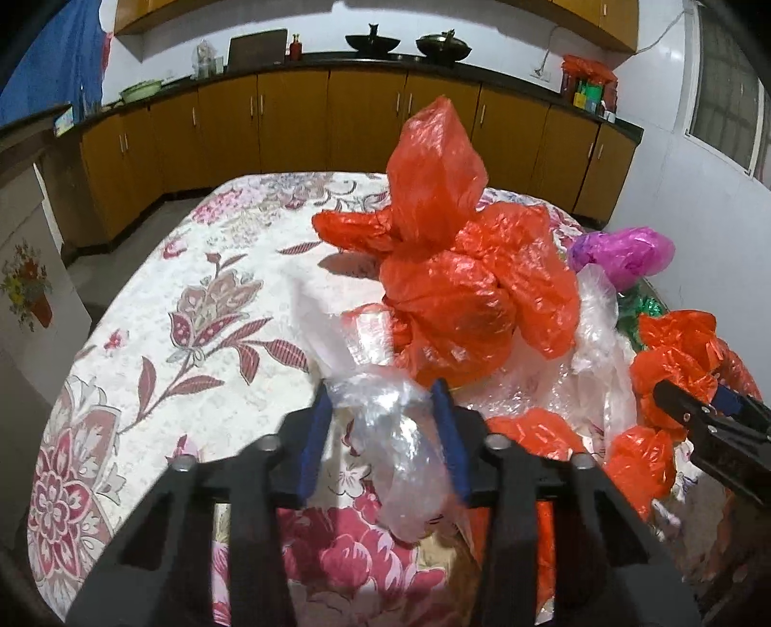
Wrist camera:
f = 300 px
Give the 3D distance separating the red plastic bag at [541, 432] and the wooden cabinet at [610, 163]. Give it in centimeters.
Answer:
207.8 cm
